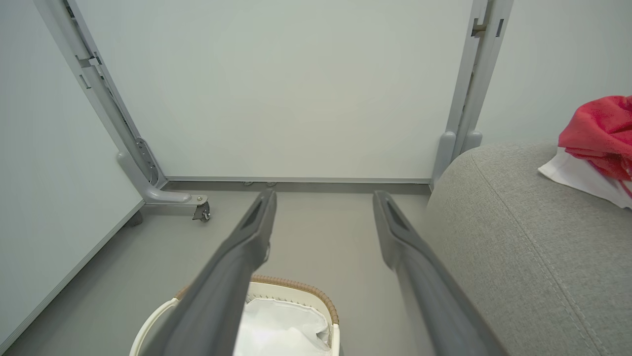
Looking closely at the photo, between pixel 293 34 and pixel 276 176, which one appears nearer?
pixel 293 34

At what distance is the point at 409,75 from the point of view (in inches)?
23.60

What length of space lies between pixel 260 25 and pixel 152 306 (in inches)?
28.79

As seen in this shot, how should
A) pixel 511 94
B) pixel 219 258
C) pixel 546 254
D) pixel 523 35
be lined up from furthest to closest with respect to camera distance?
pixel 511 94 > pixel 523 35 > pixel 546 254 > pixel 219 258

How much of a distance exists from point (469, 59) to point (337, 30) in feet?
1.043

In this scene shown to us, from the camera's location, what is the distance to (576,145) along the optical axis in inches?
10.72

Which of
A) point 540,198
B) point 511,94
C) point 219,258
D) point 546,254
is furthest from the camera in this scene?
point 511,94

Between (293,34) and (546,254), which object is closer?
(546,254)

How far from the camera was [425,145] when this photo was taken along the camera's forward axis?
27.47 inches

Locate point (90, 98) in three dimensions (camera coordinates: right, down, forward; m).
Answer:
(-0.592, -0.209, 0.617)

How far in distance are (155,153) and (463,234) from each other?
0.936 metres

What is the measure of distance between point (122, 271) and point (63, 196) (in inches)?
10.04

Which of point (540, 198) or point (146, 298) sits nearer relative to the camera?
point (540, 198)

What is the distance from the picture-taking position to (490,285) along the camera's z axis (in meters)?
0.275

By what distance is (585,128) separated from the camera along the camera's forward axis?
0.846ft

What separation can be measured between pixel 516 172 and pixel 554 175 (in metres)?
0.040

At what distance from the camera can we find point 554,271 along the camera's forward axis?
0.736 ft

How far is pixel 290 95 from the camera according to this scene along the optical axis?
66.7 cm

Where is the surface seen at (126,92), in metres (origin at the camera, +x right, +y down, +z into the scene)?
(-0.577, -0.260, 0.724)

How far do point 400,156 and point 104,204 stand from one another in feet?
2.811

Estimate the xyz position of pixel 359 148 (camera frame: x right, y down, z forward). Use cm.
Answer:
(13.3, -8.9, 73.1)

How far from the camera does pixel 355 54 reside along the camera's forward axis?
0.589m

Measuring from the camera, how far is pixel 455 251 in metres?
0.356
